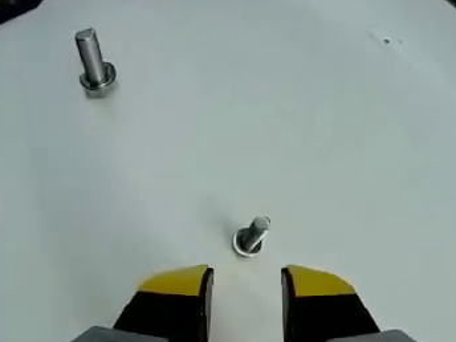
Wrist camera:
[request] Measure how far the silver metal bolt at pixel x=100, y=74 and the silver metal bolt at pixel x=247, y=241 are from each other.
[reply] Roughly 19.2 cm in a straight line.
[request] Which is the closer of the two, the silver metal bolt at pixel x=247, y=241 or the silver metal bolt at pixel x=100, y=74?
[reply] The silver metal bolt at pixel x=247, y=241.
